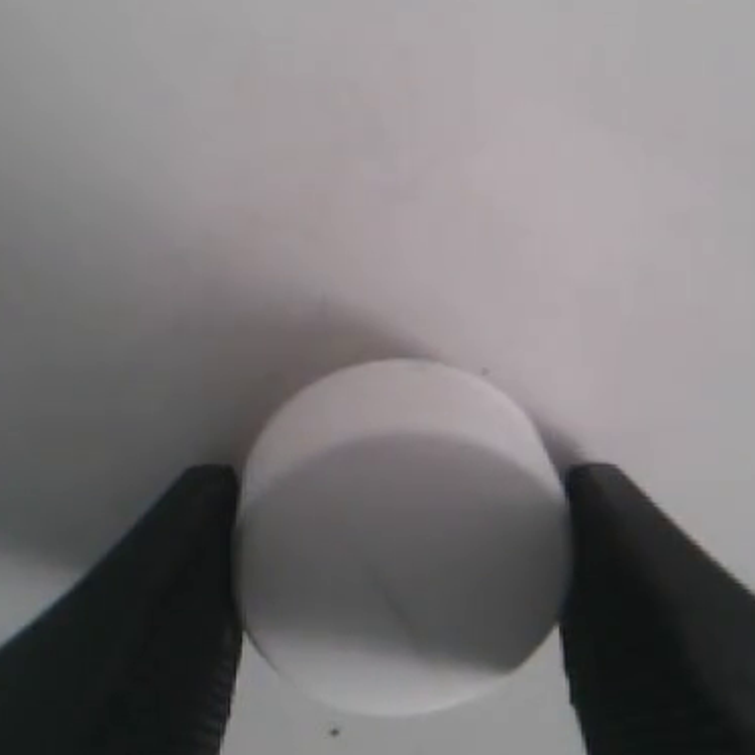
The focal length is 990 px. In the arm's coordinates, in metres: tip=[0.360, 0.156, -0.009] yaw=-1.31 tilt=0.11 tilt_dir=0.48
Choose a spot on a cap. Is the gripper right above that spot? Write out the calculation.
Cap: pixel (398, 535)
Where the gripper would land: (405, 544)
Offset right in the image ≈ -0.001 m
Offset up in the image ≈ 0.011 m
Image right, in the arm's axes = (cos(yaw), sin(yaw)) = (cos(-1.31), sin(-1.31)) = (0.258, -0.966)
Image up, in the arm's axes = (-sin(yaw), cos(yaw)) = (0.966, 0.258)
Move = offset right × image right + offset up × image up = -0.001 × (0.258, -0.966) + 0.011 × (0.966, 0.258) = (0.010, 0.004) m
New position = tip + move = (0.360, 0.156) + (0.010, 0.004) = (0.370, 0.160) m
Length of the move = √(0.010² + 0.004²) = 0.011 m
Lined up (within 0.02 m)? 0.011 < 0.02, so yes
